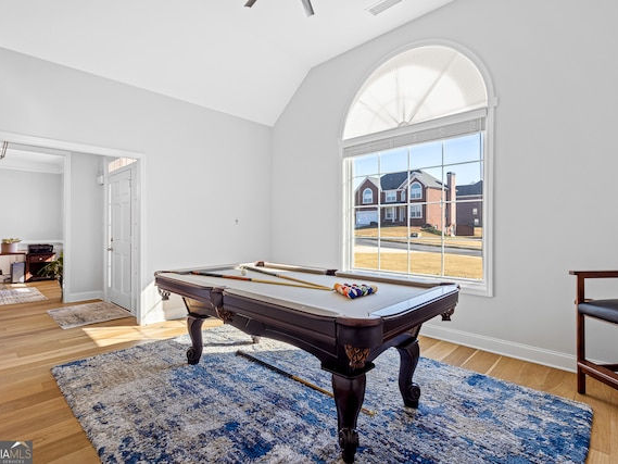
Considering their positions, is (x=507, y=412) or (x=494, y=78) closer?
(x=507, y=412)

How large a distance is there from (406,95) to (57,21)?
3626mm

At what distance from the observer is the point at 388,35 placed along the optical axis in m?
3.82

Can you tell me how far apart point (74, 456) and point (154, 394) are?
0.62m

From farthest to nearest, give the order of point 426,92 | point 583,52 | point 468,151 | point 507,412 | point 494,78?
point 468,151
point 426,92
point 494,78
point 583,52
point 507,412

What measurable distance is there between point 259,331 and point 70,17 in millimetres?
3516

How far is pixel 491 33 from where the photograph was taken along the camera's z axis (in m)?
3.05

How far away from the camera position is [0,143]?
16.9 ft

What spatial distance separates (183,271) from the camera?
2987 millimetres

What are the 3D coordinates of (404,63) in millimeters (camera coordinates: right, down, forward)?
(1118, -1966, 3767)

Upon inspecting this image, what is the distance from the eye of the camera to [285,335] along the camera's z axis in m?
1.83

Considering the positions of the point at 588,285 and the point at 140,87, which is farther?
the point at 140,87

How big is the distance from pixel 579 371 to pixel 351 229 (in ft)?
8.75

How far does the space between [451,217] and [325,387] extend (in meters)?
2.25

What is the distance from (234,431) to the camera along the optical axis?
187 cm

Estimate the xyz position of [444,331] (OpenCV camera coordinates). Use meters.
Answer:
(1.46, 1.07, 3.45)

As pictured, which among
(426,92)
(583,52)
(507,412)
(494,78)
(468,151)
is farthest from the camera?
(468,151)

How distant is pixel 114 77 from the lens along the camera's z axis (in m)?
3.79

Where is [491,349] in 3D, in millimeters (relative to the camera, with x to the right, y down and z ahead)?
(1762, 1132, 3107)

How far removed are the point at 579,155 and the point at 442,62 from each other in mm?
1656

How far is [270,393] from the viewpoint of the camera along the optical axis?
7.53 feet

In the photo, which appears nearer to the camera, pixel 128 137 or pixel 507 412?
pixel 507 412

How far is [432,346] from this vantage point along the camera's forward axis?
331 centimetres
